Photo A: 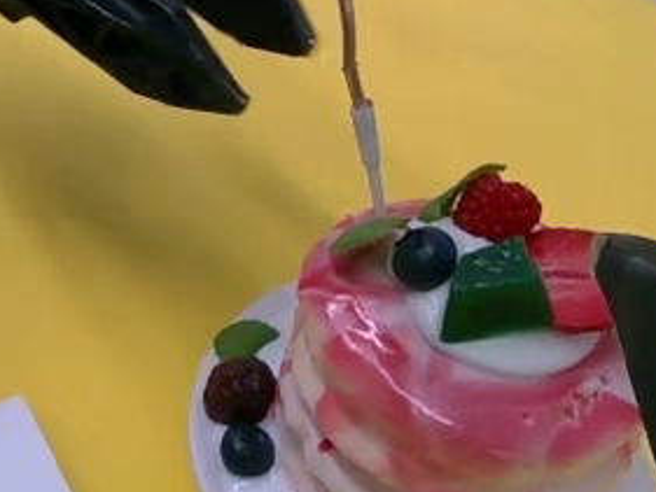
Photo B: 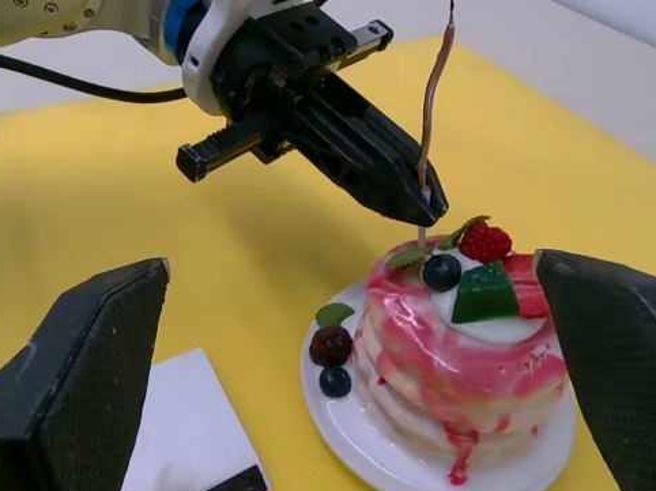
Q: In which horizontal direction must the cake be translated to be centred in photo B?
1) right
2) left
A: 2
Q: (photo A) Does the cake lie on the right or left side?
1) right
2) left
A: 1
